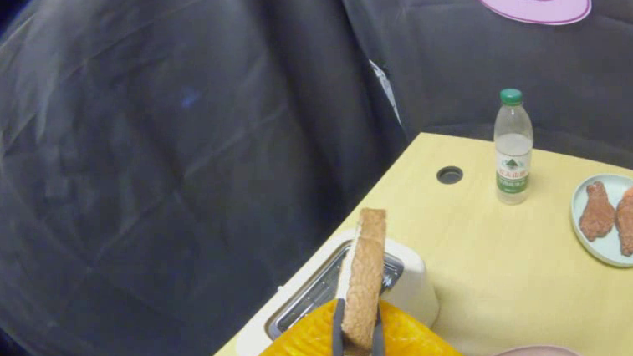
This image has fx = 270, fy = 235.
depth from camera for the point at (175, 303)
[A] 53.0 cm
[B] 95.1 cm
A
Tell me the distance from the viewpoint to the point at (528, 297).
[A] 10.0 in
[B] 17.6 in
A
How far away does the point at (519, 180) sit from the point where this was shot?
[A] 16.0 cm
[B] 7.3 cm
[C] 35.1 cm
C
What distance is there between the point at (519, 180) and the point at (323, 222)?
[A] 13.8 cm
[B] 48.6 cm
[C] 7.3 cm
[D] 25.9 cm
B
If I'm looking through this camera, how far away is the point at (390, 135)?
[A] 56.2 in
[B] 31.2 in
B
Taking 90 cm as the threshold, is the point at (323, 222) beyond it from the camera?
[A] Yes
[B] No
B
